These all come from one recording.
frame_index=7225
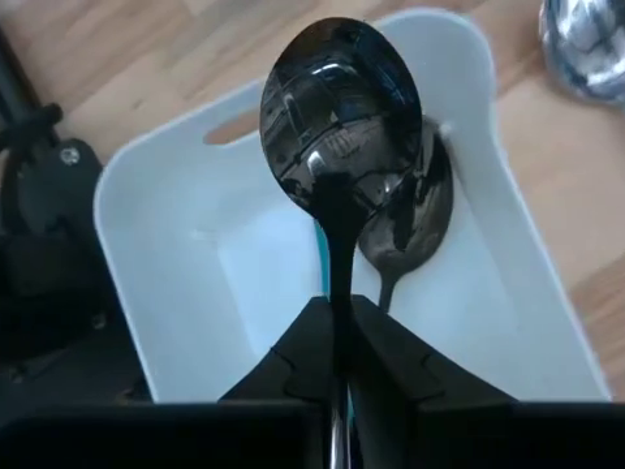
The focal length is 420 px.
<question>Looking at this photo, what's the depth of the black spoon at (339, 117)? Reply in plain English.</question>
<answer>Close to 9.7 cm.</answer>
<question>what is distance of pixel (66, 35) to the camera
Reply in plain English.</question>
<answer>Looks like 24.7 cm.</answer>
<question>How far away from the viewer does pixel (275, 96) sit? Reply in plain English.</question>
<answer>About 10.0 cm from the camera.</answer>
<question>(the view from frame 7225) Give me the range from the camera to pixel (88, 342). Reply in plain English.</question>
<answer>Pixel (88, 342) sits about 20.3 cm away.</answer>
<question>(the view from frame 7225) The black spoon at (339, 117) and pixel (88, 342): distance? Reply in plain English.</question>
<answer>Straight line: 17.6 cm.</answer>
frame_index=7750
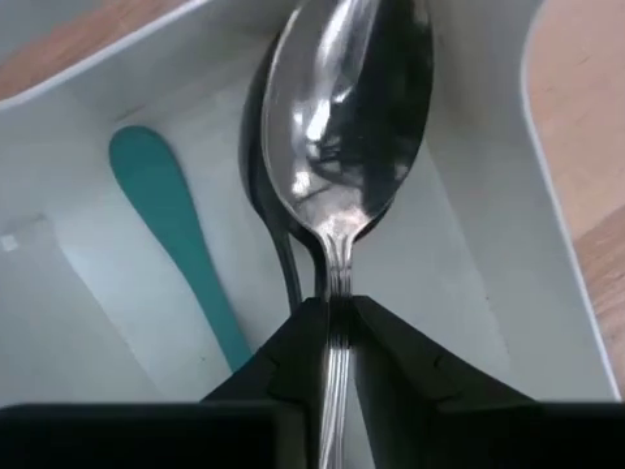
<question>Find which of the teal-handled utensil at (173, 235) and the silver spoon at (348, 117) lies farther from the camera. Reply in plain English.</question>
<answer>The teal-handled utensil, it's more distant.</answer>
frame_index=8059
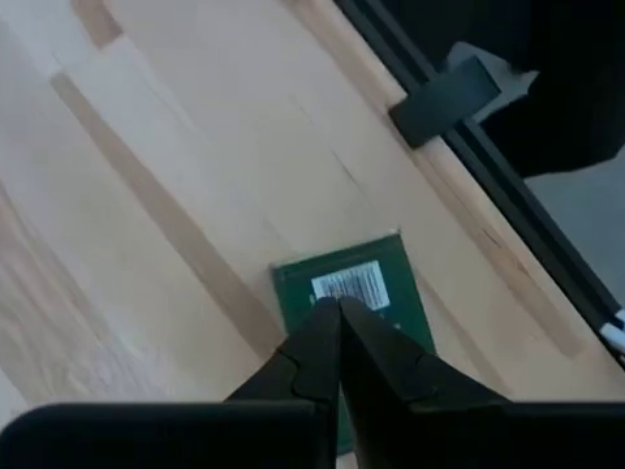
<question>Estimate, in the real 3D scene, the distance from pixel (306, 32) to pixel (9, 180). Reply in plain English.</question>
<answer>Approximately 16.0 cm.</answer>
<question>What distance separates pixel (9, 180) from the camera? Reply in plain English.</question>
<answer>Estimated at 18.7 cm.</answer>
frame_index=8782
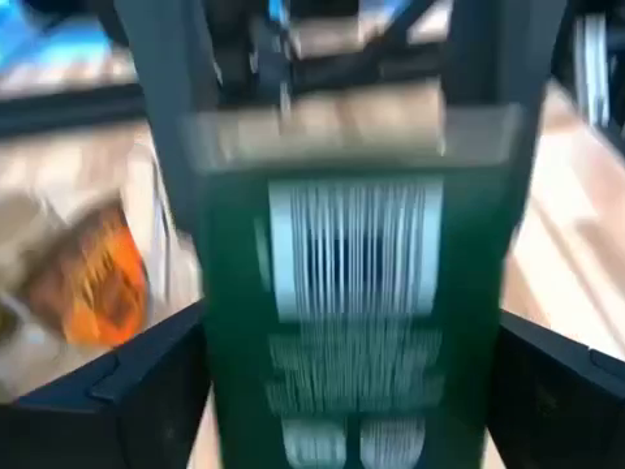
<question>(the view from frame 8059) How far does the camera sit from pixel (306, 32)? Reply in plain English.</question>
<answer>It's about 21.9 cm away.</answer>
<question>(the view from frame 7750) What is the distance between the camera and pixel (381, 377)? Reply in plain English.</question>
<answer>That's 7.8 cm.</answer>
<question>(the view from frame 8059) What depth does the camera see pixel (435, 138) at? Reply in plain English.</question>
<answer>Estimated at 22.0 cm.</answer>
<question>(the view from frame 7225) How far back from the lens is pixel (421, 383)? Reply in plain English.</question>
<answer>6.3 cm.</answer>
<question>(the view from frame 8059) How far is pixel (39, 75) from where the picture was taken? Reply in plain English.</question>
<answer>Depth: 19.5 cm.</answer>
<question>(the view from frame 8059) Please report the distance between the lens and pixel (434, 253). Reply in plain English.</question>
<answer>The depth is 21.3 cm.</answer>
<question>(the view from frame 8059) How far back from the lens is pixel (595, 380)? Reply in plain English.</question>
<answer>It's about 21.7 cm away.</answer>
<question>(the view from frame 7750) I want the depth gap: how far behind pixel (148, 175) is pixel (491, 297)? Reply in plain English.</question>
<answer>by 2.6 cm</answer>
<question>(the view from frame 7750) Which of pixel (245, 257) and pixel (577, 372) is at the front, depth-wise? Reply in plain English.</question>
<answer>The nearer one is pixel (245, 257).</answer>
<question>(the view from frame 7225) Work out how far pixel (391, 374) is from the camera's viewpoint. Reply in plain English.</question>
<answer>Its depth is about 6.6 cm.</answer>
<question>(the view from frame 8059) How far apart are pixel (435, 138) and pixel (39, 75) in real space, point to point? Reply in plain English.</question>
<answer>19.6 cm</answer>
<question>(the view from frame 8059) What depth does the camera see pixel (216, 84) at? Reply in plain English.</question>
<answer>20.8 cm.</answer>
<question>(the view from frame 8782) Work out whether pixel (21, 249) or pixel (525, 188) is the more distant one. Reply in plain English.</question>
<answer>I think pixel (21, 249).</answer>
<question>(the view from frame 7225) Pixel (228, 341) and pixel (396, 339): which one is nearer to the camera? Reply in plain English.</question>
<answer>Looks like pixel (396, 339).</answer>
